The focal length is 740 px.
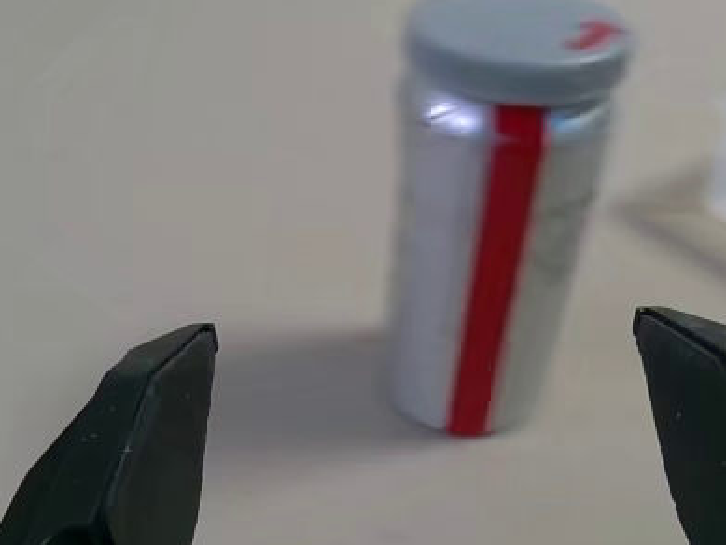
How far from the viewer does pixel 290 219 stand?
0.953 feet

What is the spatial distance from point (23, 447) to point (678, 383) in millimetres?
168

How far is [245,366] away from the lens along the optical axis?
0.225 m

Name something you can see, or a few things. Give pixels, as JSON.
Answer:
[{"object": "flat grey cap", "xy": [514, 41]}]

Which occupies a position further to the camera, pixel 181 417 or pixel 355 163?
pixel 355 163

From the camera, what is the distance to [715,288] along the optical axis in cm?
26.5

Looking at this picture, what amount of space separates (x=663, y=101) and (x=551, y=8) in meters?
0.260

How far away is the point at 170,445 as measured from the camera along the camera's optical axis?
0.099 m

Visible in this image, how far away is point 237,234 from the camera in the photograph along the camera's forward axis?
280 millimetres

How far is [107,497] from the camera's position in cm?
7.8

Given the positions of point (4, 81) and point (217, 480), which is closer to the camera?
point (217, 480)

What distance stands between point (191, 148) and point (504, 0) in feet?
0.679

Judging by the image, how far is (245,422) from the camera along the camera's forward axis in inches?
8.19

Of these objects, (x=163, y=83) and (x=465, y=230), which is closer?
(x=465, y=230)

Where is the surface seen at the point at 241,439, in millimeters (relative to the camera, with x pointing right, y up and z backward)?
(-34, -47, -203)

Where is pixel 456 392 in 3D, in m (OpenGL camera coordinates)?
(0.025, -0.032, -0.191)

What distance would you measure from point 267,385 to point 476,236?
94mm

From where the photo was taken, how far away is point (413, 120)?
150 millimetres
